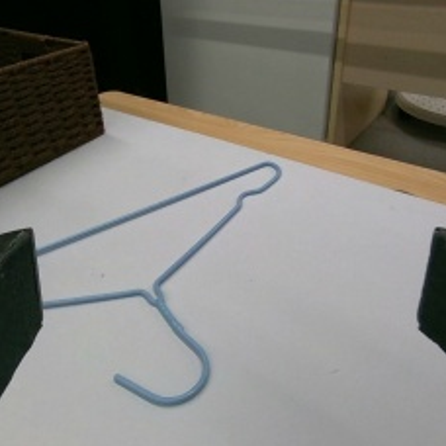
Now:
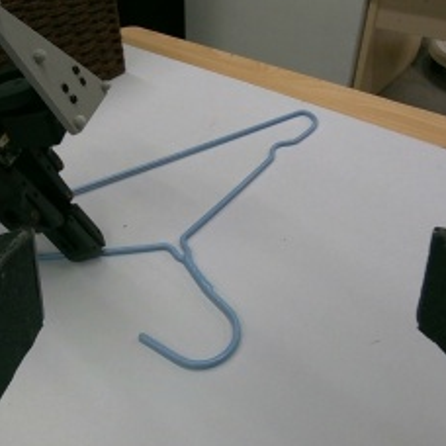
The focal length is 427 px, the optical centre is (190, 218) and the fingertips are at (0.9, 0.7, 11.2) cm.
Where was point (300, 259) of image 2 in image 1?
[265, 298]
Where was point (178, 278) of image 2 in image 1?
[151, 321]
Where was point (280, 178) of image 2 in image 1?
[247, 225]
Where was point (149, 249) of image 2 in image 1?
[124, 295]
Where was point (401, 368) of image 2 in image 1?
[360, 395]
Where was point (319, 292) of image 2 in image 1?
[284, 328]
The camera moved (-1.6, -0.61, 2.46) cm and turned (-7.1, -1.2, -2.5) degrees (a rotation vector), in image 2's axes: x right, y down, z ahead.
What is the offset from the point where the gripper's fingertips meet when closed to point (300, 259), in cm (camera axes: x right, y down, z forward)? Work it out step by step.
Same point in image 1: (265, 298)
Lens distortion: small
Without the rotation = (265, 298) rotated by (7.1, 1.2, 2.5) degrees = (271, 248)
Shift in x = 271 - 300 = -29 px
Pixels from centre = 271 - 190 = 81 px
Depth = (focal length * move right - pixels from centre * move ahead) / shift = (427 * (-1.6) - 81 * 2.46) / (-29) = (-683.2 - 199.26) / (-29) = -882.46 / (-29) = 30.4 cm
Right of the camera = (x - centre x) * depth / focal length = (300 - 190) * 30.4 / 427 = 7.8 cm
Down from the camera = (y - centre y) * depth / focal length = (259 - 218) * 30.4 / 427 = 2.9 cm
Offset = (right, down, depth) - fingertips = (7.8, 2.9, 30.4) - (0.9, 0.7, 11.2) = (6.9, 2.2, 19.2) cm
Is that point where the fingertips would close? no
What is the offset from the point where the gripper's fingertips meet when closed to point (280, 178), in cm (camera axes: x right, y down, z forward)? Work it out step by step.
Same point in image 1: (247, 225)
Lens distortion: small
Without the rotation = (247, 225) rotated by (7.1, 1.2, 2.5) degrees = (257, 175)
Shift in x = 257 - 280 = -23 px
Pixels from centre = 257 - 190 = 67 px
Depth = (focal length * move right - pixels from centre * move ahead) / shift = (427 * (-1.6) - 67 * 2.46) / (-23) = (-683.2 - 164.82) / (-23) = -848.02 / (-23) = 36.9 cm
Right of the camera = (x - centre x) * depth / focal length = (280 - 190) * 36.9 / 427 = 7.8 cm
Down from the camera = (y - centre y) * depth / focal length = (178 - 218) * 36.9 / 427 = -3.5 cm
Offset = (right, down, depth) - fingertips = (7.8, -3.5, 36.9) - (0.9, 0.7, 11.2) = (6.9, -4.2, 25.7) cm
Is that point where the fingertips would close? no
